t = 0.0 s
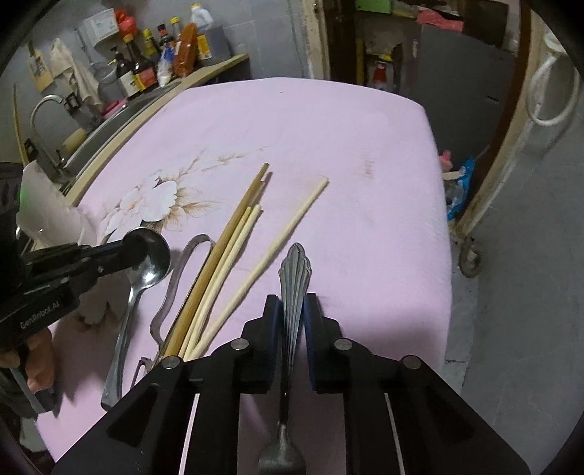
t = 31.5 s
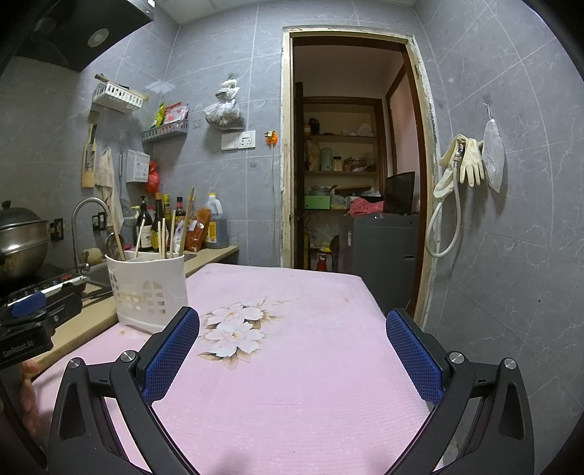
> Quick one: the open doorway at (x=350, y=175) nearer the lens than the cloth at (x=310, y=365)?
no
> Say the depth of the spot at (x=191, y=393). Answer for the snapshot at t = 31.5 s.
It's 7.5 in away.
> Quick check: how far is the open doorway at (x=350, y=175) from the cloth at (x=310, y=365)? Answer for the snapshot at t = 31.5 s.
My estimate is 85.5 in.
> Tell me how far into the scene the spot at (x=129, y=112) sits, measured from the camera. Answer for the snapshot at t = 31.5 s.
29.6 in, roughly.
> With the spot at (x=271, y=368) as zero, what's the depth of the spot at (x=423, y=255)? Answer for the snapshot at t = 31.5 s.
It's 29.5 in farther away.
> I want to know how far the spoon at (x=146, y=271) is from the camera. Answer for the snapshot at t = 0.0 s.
5.6 in or so.
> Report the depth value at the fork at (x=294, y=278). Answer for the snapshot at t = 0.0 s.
Roughly 5.1 in.
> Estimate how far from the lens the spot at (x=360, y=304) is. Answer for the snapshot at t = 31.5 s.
Roughly 17.0 in from the viewpoint.
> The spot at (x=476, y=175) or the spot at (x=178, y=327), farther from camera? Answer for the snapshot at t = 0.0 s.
The farther one is the spot at (x=476, y=175).
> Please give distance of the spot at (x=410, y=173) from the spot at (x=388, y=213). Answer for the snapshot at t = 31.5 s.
My estimate is 15.1 in.
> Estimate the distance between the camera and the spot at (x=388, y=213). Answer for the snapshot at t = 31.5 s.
Looks like 62.5 in.
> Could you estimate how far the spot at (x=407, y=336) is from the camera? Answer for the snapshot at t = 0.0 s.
4.0 in.
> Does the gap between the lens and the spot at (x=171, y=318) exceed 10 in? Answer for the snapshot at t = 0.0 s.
no
